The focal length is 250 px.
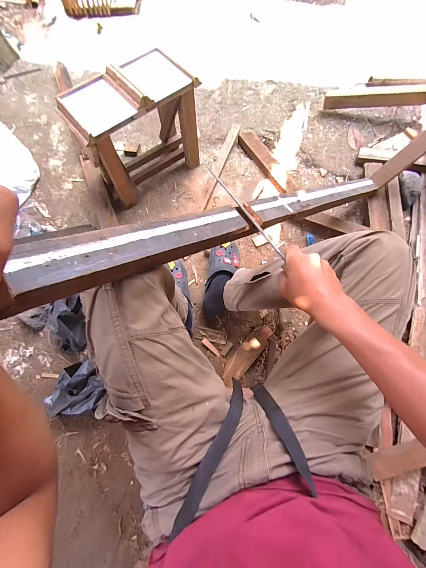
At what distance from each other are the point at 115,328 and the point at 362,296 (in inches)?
15.45

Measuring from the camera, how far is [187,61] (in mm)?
1239

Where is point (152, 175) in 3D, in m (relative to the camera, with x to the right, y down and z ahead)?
(-0.233, -0.420, 0.975)

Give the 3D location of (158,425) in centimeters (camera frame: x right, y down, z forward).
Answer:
(-7.2, 18.8, 33.5)

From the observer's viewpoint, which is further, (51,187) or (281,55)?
(281,55)

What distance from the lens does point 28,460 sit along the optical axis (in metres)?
0.24

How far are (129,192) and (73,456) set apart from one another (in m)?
0.82

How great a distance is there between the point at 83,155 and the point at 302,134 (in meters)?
0.89

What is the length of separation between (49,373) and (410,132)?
1.59 metres

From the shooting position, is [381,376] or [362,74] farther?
[362,74]

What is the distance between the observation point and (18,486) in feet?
0.78

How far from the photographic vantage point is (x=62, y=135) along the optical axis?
3.515 ft

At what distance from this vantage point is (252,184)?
91.3 cm

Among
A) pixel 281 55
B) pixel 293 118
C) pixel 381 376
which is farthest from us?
pixel 281 55

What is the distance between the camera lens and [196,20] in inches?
52.19

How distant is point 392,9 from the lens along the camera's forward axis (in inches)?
51.12

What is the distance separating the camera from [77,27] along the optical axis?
4.383 ft

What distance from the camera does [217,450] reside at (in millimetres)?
359

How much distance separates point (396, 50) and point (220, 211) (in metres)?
1.54

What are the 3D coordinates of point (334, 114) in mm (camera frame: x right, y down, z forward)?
(521, -725, 1079)

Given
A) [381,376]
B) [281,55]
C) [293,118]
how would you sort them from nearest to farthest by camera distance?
[381,376] → [293,118] → [281,55]

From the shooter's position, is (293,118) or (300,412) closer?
(300,412)

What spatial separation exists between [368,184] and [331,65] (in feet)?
2.81
